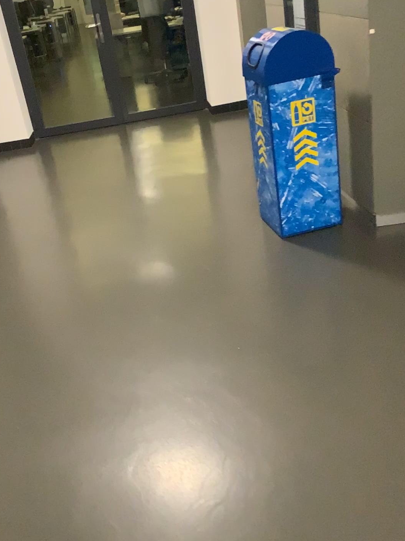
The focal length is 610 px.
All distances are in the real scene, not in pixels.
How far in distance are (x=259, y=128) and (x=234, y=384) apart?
154cm

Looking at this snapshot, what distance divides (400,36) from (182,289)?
5.31 ft

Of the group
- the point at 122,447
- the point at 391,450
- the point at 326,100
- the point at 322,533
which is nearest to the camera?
the point at 322,533

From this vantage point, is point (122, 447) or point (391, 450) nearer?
point (391, 450)

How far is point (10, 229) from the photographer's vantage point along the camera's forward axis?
13.4 ft

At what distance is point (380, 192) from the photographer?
10.6 ft

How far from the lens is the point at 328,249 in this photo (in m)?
3.20

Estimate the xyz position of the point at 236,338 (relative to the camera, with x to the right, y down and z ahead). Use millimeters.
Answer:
(143, 282, 2568)

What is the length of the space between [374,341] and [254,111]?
1.49 m

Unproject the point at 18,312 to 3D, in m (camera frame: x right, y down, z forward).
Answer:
(-0.91, 0.21, 3.03)

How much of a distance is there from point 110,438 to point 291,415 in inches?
24.5

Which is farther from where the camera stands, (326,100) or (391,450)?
(326,100)

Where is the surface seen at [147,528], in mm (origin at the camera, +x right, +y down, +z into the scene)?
(-155, 727, 1777)

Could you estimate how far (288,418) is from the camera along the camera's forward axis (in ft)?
6.88

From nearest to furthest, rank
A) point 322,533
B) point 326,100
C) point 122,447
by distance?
point 322,533
point 122,447
point 326,100

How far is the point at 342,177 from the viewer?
11.9 ft

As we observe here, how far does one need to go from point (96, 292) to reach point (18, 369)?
639mm

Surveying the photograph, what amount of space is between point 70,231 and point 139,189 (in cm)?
76

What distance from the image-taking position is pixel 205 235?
354cm

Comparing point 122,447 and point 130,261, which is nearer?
point 122,447

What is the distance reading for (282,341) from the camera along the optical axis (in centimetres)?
250

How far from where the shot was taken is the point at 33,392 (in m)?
2.42

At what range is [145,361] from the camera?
2.51 metres
